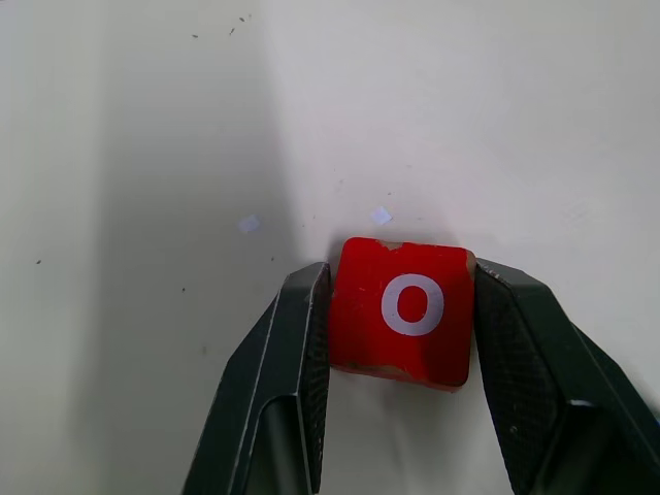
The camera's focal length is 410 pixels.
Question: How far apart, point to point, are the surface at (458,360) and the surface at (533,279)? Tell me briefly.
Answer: Straight-line distance, the surface at (458,360) to the surface at (533,279): 2.3 centimeters.

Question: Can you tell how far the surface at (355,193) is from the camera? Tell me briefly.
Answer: The distance between the lens and the surface at (355,193) is 11.9 centimeters.

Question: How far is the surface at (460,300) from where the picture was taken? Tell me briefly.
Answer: In camera coordinates, the surface at (460,300) has a depth of 9.0 centimeters.

